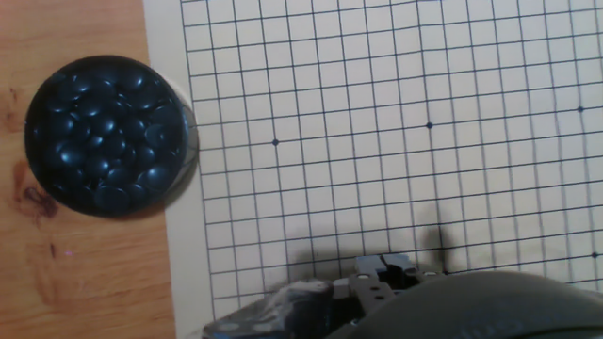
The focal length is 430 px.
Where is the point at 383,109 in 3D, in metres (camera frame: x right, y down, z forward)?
(0.070, -0.058, 0.392)

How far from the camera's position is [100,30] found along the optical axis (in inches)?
15.35

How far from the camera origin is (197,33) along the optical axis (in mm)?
390

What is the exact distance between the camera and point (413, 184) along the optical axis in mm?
392

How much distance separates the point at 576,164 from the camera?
0.40 m

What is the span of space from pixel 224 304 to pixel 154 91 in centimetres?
19.7

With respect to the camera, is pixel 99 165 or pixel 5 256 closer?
pixel 99 165

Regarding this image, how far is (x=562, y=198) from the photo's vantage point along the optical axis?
395 millimetres

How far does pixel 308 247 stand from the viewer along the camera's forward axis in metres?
0.39

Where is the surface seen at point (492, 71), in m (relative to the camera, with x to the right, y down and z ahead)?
(0.169, -0.093, 0.393)

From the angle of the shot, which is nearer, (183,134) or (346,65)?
(183,134)

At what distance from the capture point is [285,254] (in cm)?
39.0

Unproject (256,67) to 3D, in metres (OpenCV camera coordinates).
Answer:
(-0.047, -0.096, 0.391)

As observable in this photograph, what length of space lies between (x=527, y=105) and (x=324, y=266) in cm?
23.8

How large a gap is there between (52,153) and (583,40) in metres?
0.48

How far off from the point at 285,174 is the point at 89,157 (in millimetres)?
164

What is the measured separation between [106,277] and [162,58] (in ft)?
0.67

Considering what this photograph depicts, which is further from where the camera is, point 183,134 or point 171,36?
point 171,36

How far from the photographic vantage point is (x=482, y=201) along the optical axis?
39.3cm

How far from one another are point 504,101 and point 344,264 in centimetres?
21.0

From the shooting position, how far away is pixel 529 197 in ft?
1.29
